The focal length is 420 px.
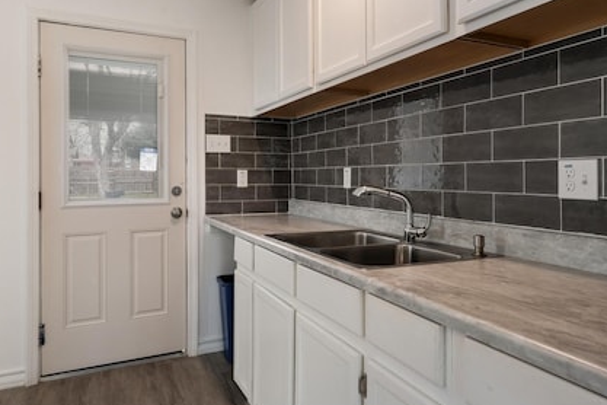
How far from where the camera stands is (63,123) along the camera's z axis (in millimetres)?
2435

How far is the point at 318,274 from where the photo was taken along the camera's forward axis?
138 centimetres

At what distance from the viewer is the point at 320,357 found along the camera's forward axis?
137cm

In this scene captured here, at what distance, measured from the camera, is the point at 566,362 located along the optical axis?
2.02 feet

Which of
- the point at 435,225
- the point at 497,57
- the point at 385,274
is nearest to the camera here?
the point at 385,274

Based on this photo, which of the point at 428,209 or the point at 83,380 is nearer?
the point at 428,209

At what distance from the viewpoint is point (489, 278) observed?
107cm

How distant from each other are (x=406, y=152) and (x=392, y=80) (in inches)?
12.4

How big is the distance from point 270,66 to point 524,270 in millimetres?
1829

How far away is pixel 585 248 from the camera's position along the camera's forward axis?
3.74 ft

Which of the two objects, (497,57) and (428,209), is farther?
(428,209)

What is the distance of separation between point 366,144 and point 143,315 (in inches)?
68.4

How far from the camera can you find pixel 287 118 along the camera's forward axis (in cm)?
293

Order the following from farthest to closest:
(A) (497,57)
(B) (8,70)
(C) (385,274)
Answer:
(B) (8,70), (A) (497,57), (C) (385,274)

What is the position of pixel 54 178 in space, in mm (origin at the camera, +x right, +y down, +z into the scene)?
(-1430, -144, 2437)

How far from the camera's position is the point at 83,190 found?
252 cm

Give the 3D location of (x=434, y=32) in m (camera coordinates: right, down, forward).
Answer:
(0.39, -0.51, 1.22)

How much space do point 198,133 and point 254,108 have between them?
41 centimetres

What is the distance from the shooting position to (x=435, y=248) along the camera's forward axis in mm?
1551

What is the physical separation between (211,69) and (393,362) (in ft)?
7.51

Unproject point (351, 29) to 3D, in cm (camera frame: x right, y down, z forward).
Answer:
(19, -69, 165)

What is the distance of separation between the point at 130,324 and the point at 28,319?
0.53 meters

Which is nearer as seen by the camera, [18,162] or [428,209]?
[428,209]
